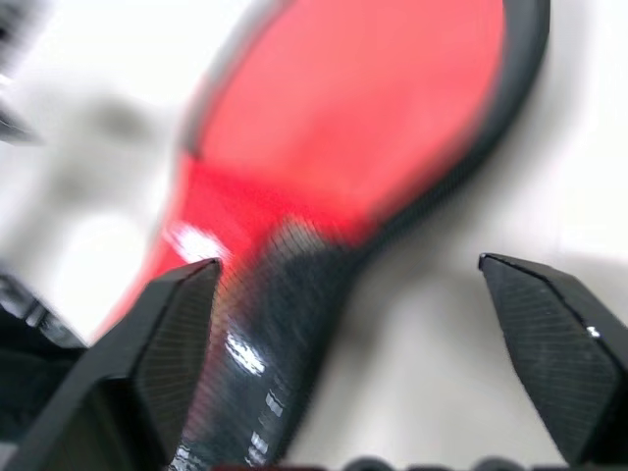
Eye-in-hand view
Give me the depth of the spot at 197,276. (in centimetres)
About 8.6 centimetres.

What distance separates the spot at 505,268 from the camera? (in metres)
I'd estimate 0.092 metres.

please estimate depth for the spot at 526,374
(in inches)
Looks like 3.2 inches.

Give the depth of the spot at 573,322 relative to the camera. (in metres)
Depth: 0.067 metres.

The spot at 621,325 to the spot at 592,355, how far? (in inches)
Looks like 0.4 inches.

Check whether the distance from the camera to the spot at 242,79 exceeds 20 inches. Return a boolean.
false

